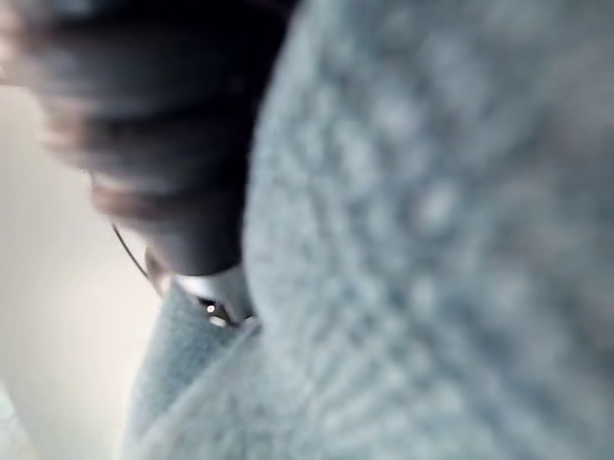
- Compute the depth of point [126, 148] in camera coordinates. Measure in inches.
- 2.5 in
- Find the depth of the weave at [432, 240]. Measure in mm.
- 56 mm
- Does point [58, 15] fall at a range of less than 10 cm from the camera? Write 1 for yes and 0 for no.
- 1
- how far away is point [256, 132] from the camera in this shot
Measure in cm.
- 6.6 cm
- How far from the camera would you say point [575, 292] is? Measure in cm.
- 5.0 cm
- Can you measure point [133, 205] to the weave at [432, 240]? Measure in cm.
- 7.0 cm
